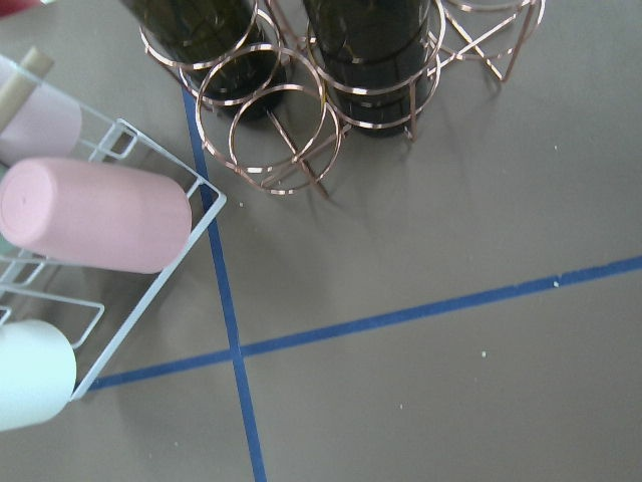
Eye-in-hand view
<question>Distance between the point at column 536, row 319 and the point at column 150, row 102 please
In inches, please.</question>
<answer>15.3 inches.</answer>
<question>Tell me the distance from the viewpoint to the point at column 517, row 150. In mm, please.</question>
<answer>375 millimeters.</answer>
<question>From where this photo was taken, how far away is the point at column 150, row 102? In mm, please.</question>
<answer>443 millimeters.</answer>
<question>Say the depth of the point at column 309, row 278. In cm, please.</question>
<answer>39.2 centimeters.</answer>
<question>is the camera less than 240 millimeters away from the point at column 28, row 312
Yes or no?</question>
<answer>No.</answer>
